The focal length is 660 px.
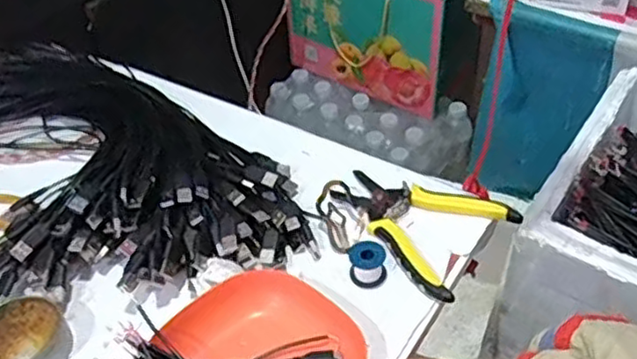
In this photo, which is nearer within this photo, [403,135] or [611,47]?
[611,47]

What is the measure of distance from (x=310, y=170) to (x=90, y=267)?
0.217 meters

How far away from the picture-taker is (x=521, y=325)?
2.219ft

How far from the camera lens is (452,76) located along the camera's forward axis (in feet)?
3.819

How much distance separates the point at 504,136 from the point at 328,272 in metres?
0.523

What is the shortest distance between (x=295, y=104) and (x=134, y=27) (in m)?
0.349

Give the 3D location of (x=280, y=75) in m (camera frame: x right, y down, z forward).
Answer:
(-0.071, -0.199, 1.264)

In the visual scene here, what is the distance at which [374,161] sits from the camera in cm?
64.8

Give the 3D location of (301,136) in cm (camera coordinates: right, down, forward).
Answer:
(-1.7, -4.4, 68.4)

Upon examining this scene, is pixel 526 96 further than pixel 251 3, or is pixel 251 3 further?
pixel 251 3

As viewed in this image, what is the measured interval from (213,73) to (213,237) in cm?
87.2

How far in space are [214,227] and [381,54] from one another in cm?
66.5

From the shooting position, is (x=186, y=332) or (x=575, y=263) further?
(x=575, y=263)

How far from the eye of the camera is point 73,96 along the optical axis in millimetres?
709

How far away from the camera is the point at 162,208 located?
557 millimetres

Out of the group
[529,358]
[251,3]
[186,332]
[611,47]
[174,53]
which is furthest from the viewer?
[174,53]

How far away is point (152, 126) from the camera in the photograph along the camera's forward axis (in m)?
0.643

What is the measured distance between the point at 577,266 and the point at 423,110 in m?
0.598

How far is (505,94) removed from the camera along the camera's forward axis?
932 mm

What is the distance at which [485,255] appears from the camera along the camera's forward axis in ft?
3.731

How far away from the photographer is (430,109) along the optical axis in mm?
1143

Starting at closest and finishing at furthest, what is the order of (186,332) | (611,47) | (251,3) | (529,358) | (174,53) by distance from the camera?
(529,358)
(186,332)
(611,47)
(251,3)
(174,53)

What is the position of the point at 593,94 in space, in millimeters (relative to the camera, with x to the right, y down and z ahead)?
(361, -111, 842)
